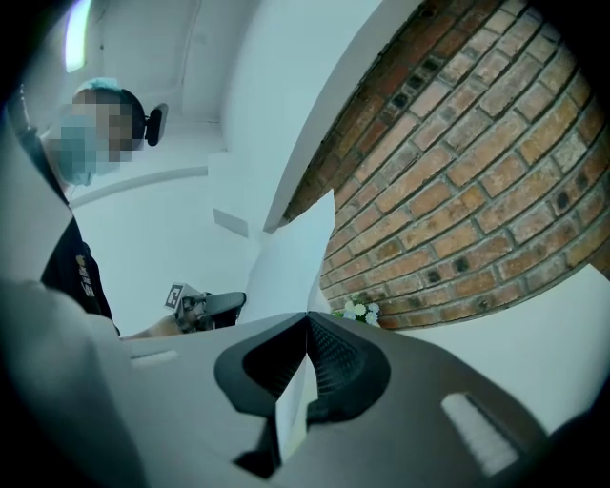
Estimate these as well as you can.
Query: How far from the camera would you say the point at column 224, row 225 is?
Result: Its depth is about 0.799 meters.
Query: How far is the point at column 354, row 315 beyond the point at column 390, row 165 as seen from the camera?
Result: That's about 0.070 meters.
Query: what is distance of the point at column 420, row 296 to the camera
Result: 0.333 meters, roughly.
